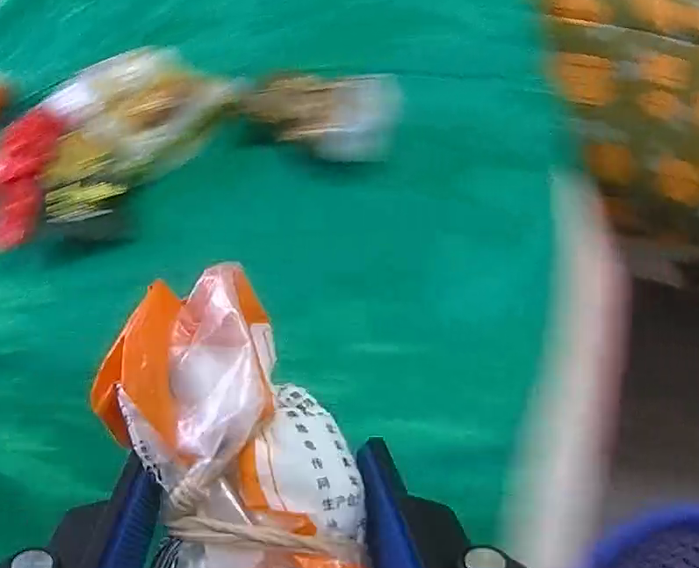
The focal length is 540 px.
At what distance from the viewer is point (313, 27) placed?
1.212 ft

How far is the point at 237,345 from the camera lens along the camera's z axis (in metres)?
0.107

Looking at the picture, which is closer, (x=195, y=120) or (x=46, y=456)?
(x=46, y=456)

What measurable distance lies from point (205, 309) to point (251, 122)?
0.665ft

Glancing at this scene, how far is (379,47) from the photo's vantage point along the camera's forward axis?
0.339 metres

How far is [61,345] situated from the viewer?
0.200 m

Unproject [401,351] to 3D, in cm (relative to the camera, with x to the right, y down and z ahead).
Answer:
(1.8, 2.2, 18.2)

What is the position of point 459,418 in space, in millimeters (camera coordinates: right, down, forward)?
(35, 40, 160)

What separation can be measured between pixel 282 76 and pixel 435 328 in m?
0.171

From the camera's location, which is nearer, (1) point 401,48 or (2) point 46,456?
(2) point 46,456

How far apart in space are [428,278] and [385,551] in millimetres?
127

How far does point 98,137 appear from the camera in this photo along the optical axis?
256mm

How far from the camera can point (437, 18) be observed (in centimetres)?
36.5

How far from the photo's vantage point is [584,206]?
0.740 ft

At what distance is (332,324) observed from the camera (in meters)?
0.194

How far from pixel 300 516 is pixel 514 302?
12.3cm

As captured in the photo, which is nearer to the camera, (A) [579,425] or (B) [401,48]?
(A) [579,425]

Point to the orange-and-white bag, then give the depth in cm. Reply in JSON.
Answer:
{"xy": [254, 543], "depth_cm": 8.6}
